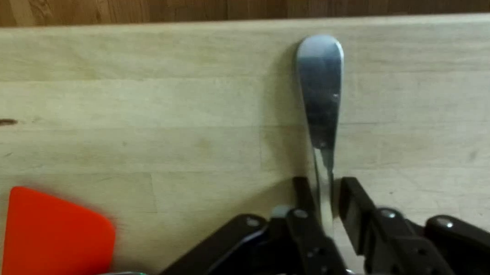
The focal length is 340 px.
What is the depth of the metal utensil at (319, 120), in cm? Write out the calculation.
Physical size ~ 8.6 cm
Edge pixels: (319, 35), (319, 213)
Size in the image = 213 - 35 = 178 px
Depth = focal length * physical size / size in the image = 340 * 8.6 / 178 = 16.4 cm
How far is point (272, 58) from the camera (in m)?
0.146
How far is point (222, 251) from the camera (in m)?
0.103
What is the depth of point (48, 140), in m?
0.162
